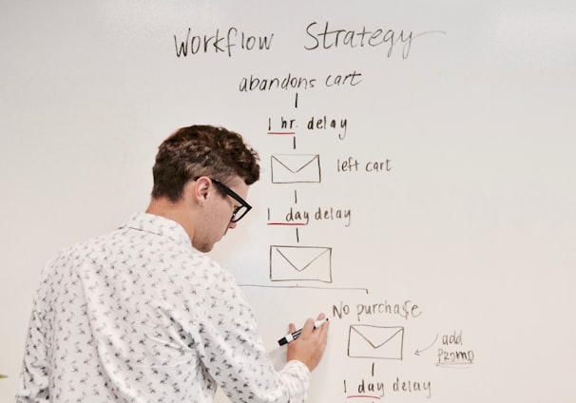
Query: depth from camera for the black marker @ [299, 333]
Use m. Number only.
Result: 1.99
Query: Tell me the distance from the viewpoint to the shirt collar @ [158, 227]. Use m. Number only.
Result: 1.66
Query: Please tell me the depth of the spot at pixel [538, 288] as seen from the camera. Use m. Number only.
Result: 1.98
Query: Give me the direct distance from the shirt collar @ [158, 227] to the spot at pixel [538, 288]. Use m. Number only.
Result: 0.83
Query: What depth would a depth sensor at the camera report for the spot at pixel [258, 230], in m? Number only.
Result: 2.02
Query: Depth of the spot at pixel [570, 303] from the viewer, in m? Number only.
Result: 1.98
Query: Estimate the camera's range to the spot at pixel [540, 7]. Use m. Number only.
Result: 2.00
